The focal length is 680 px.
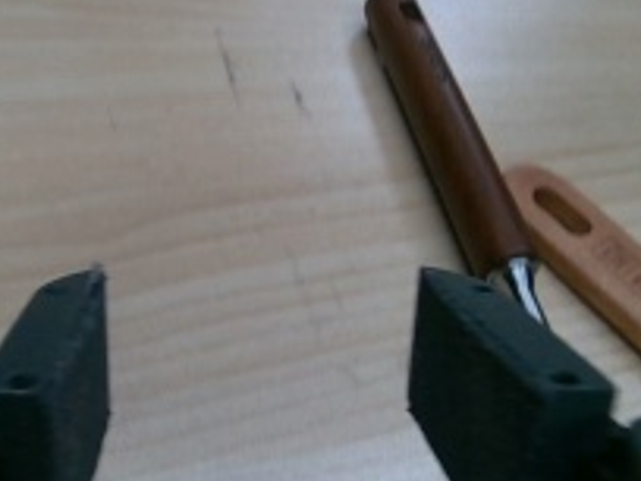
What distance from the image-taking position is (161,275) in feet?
0.596

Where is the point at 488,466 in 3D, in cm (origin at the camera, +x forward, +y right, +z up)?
(8.5, 2.0, -2.7)

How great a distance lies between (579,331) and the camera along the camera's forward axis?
0.660ft

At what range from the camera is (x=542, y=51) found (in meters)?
0.286

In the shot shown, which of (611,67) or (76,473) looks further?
(611,67)

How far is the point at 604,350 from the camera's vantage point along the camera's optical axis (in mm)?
199

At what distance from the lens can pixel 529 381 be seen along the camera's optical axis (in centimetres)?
7.7

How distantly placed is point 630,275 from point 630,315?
0.044ft

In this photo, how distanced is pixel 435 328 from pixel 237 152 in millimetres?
131

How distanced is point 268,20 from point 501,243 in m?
0.129

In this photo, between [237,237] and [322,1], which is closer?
[237,237]

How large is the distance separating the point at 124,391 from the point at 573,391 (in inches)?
4.43

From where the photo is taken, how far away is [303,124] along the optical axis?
0.231 meters

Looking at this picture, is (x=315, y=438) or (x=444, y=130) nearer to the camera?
(x=315, y=438)

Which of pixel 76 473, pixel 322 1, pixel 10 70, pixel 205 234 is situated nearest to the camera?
pixel 76 473

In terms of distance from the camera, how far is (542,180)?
0.225m

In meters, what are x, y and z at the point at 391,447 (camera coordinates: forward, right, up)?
(0.166, 0.016, -0.050)

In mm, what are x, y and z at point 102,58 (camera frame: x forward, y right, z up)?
(232, -76, 64)

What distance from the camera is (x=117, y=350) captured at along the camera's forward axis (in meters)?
0.165

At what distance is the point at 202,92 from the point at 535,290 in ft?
0.398

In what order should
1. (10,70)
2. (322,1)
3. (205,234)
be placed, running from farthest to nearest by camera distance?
1. (322,1)
2. (10,70)
3. (205,234)

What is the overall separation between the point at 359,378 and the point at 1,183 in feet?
0.380

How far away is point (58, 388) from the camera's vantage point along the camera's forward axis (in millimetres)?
70
